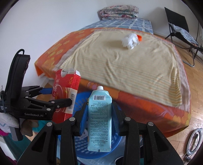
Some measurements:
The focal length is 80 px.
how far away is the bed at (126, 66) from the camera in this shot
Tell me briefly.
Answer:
Maybe 0.258 m.
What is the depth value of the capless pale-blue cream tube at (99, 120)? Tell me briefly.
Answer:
Looks like 0.102 m.
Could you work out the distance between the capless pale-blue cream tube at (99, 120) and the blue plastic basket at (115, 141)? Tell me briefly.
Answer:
Approximately 0.151 m.
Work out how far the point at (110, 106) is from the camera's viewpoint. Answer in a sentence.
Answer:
The point at (110, 106) sits about 0.110 m away.
